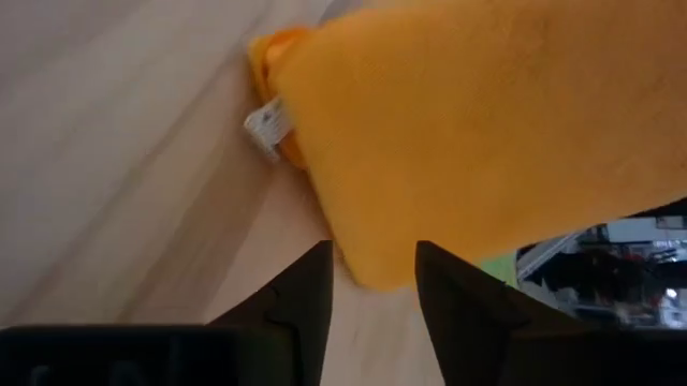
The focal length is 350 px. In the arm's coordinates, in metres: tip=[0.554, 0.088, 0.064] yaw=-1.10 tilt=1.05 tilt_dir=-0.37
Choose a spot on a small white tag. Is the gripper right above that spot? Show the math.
Small white tag: pixel (268, 127)
Going straight down, the gripper lands at: (242, 266)
Gap right in the picture ≈ -0.003 m
Gap up in the picture ≈ 0.061 m
Picture right, in the arm's axes = (cos(yaw), sin(yaw)) = (cos(-1.10), sin(-1.10)) = (0.454, -0.891)
Picture up, in the arm's axes = (-sin(yaw), cos(yaw)) = (0.891, 0.454)
Move = gap right × picture right + gap up × picture up = -0.003 × (0.454, -0.891) + 0.061 × (0.891, 0.454) = (0.053, 0.030) m
Target = tip + move = (0.554, 0.088) + (0.053, 0.030) = (0.607, 0.118) m
Distance to move = √(0.053² + 0.030²) = 0.061 m
Lined up (within 0.02 m)? 0.061 ≥ 0.02, so no
